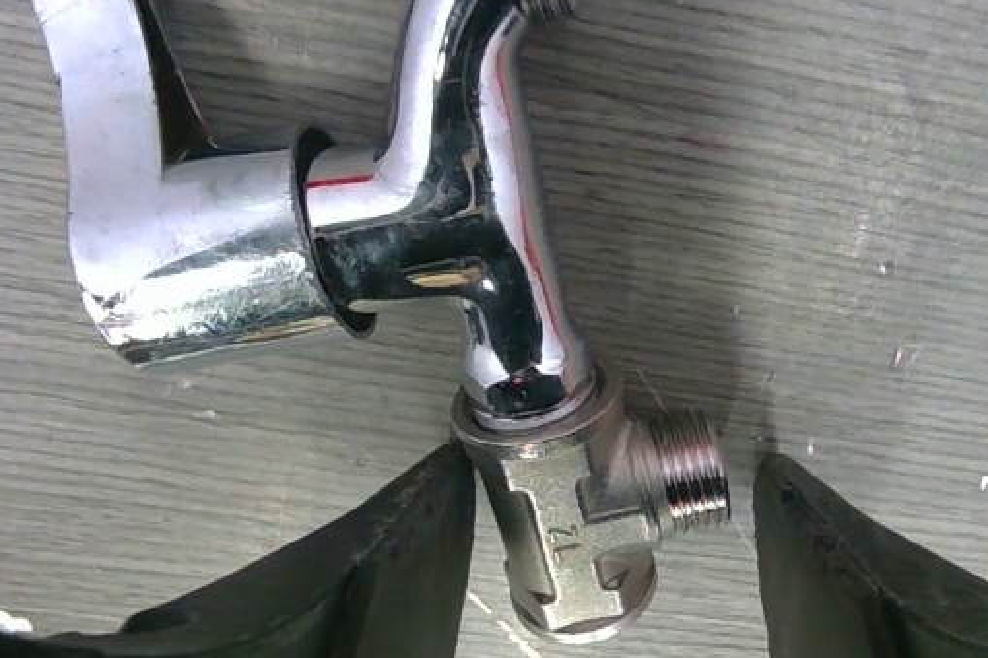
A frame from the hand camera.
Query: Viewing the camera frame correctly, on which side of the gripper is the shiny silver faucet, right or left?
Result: Left
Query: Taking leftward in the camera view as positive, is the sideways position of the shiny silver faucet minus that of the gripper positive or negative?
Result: Positive
